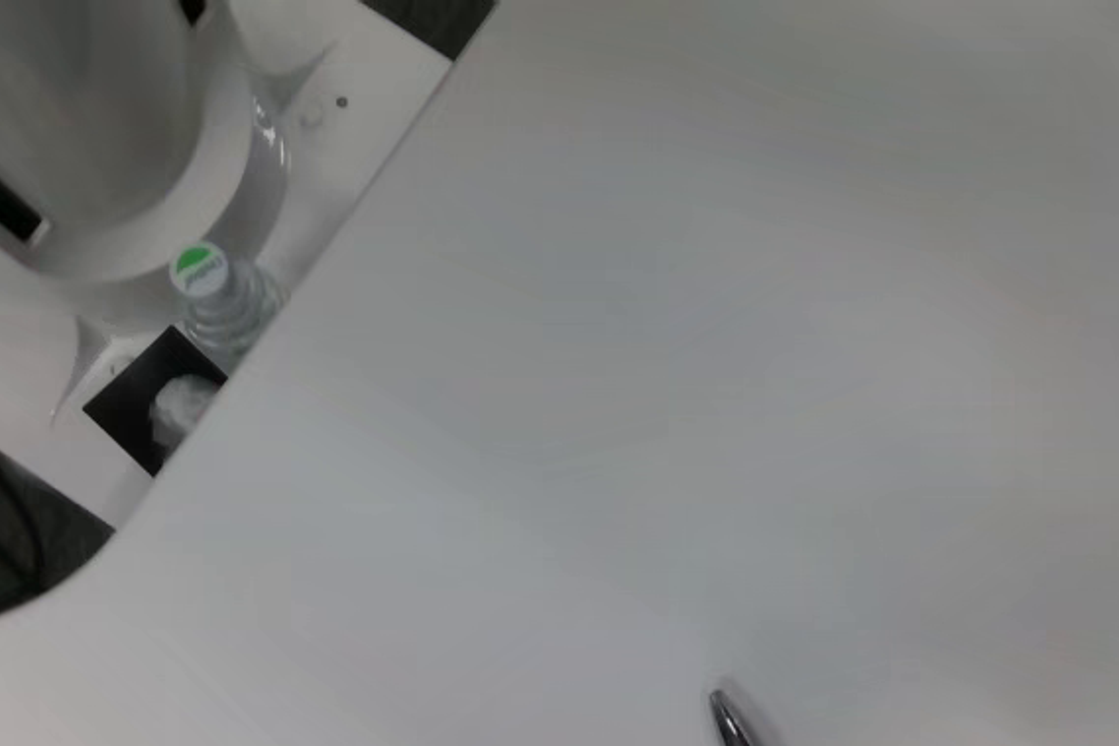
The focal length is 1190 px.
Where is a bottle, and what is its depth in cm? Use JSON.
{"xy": [231, 296], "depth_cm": 63.9}
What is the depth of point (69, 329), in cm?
73.4
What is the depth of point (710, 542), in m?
0.287
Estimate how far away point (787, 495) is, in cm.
28.9
